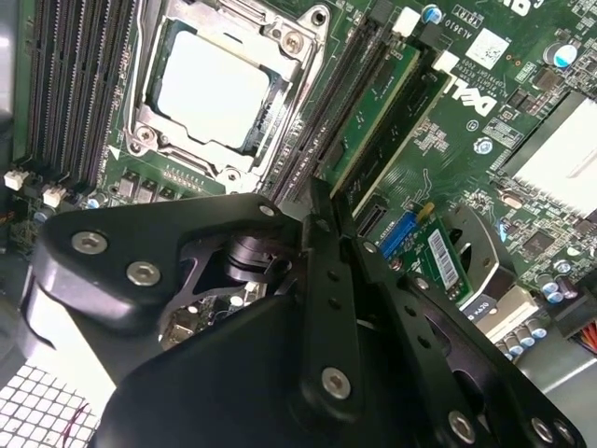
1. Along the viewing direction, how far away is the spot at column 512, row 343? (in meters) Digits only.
0.228
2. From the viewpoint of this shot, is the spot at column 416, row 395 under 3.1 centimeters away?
no
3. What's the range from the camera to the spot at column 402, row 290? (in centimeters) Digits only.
10.9
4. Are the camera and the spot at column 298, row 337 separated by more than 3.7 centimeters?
yes
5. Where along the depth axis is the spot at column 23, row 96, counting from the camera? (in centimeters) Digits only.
17.9
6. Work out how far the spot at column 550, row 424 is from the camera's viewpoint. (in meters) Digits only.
0.082
